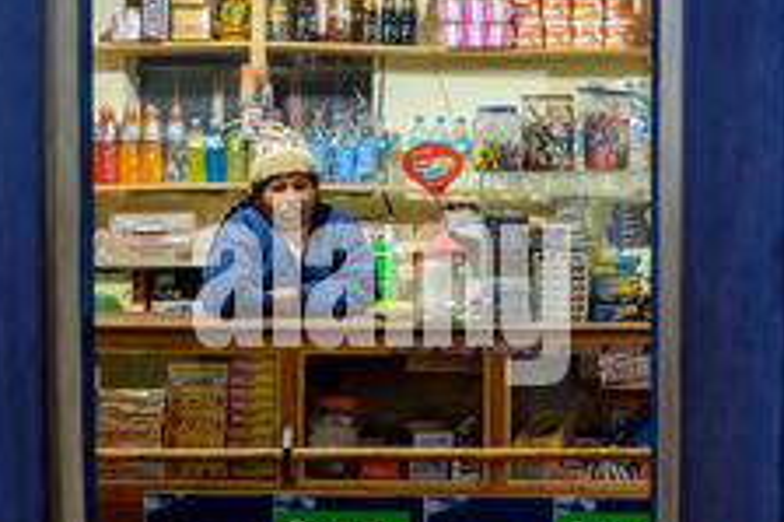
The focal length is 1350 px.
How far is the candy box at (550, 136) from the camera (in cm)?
646.1
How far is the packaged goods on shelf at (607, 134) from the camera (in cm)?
643.0
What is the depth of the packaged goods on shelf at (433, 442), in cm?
524.2
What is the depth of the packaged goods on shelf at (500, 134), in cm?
652.3
